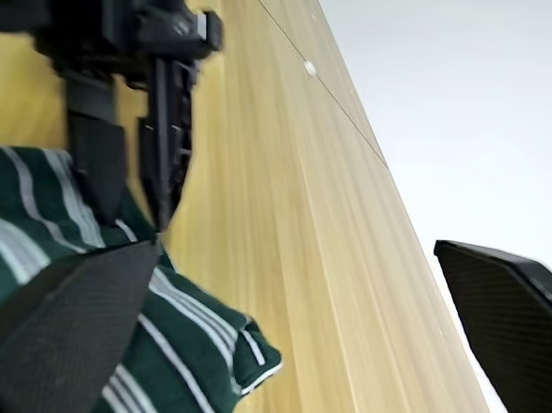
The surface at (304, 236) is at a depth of 34.3 cm.
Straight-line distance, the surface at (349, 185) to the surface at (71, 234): 43.8 cm.
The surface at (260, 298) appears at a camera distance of 24.7 cm.
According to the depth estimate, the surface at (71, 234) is 15.4 cm from the camera.
